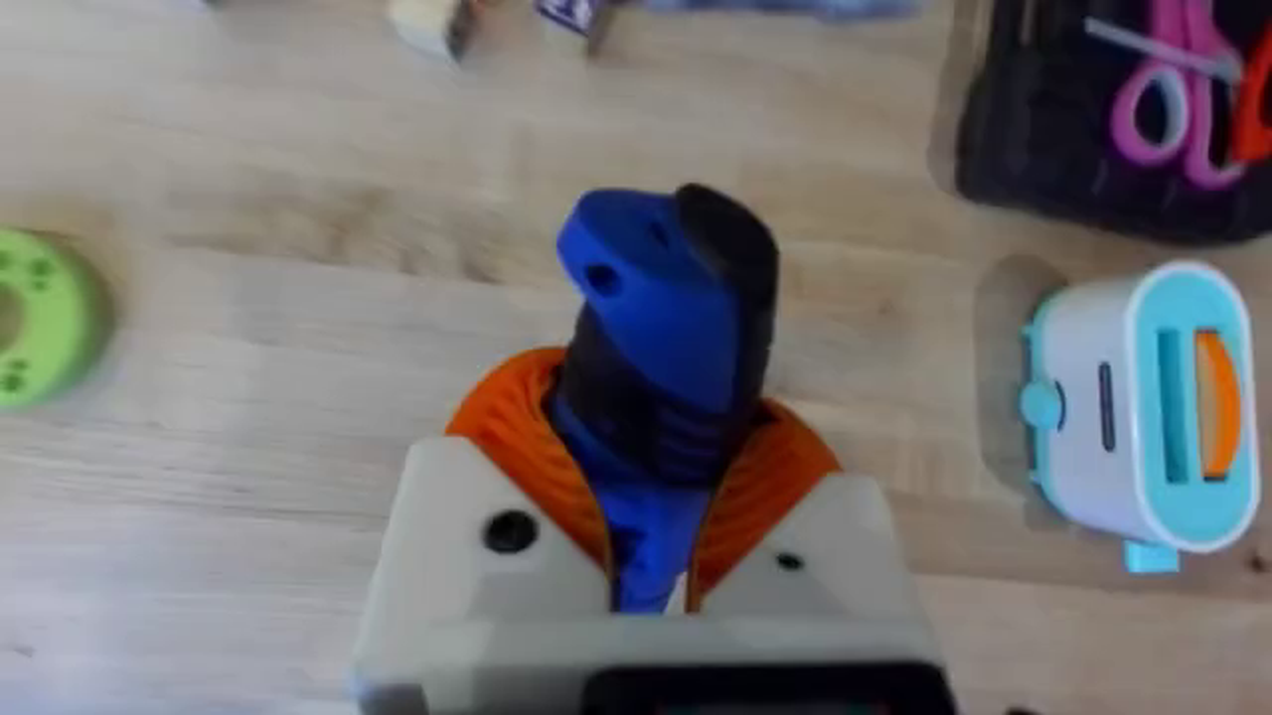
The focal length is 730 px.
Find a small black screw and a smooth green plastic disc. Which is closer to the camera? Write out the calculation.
Small black screw: at (509, 537), depth ≈ 14.0 cm
Smooth green plastic disc: at (46, 279), depth ≈ 35.6 cm
Depths: 14.0 < 35.6
Closer: small black screw
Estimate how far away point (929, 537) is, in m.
0.421
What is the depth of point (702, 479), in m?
0.170
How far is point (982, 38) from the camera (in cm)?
43.9
